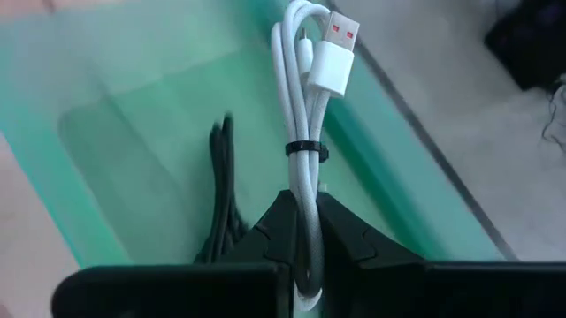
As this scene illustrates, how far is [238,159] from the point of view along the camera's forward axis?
0.689 ft

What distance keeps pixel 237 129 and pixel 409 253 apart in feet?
0.560

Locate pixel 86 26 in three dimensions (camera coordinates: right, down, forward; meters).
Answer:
(-0.138, -0.093, 0.202)

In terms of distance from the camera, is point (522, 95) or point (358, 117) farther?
point (522, 95)

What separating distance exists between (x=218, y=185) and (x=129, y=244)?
63mm

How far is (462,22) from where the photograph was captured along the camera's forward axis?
6.781ft

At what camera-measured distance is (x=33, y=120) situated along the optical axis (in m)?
0.173

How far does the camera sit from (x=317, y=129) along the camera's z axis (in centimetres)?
10.4

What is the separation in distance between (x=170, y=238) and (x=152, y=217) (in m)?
0.017

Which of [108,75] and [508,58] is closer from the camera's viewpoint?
[108,75]

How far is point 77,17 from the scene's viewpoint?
0.202m

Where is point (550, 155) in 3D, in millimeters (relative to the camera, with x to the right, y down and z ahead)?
(1834, -10, 1938)

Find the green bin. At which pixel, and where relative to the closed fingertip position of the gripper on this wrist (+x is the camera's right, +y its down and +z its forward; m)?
(133, 132), offset (-0.109, -0.035, 0.081)

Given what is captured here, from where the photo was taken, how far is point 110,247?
0.545 ft

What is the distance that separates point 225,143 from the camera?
0.666ft

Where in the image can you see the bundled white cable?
(308,105)

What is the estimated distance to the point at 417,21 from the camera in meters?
1.878

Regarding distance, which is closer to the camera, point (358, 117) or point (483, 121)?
point (358, 117)

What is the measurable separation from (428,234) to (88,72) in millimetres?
262
